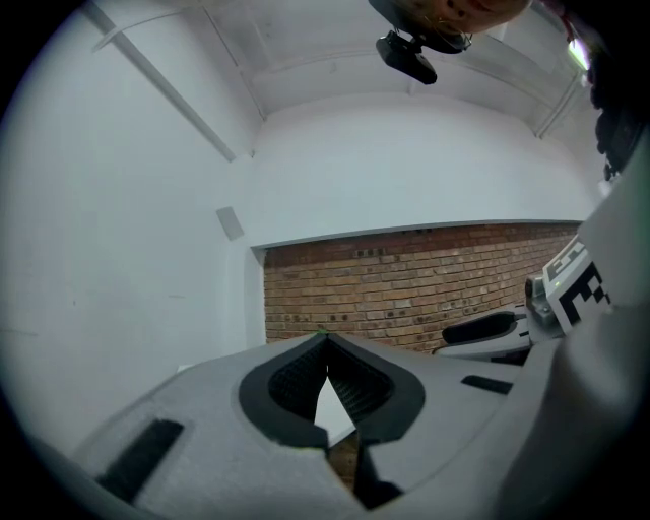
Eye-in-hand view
Query: Give the depth of the spot at <191, 307> relative to the camera. Report lengths in cm. Round it. Leave out the unit.
Result: 65
Query: Depth of the spot at <312, 321> from the viewer, in cm? Round it. Leave out the unit.
Result: 98
Query: Depth reading at the spot at <379, 316>, in cm? Round it. Leave out the unit.
Result: 90
Query: Estimate the distance from the camera to the spot at <240, 195>. Report lengths in cm. Round it. Leave out the unit.
Result: 97
Query: How much is the distance from the spot at <240, 195> to the spot at <191, 307>, in cm? Round it. Leave out the unit.
Result: 79
Query: From this vantage point, how far off is the spot at <328, 216>, in cm? Round it. Leave out the unit.
Result: 95
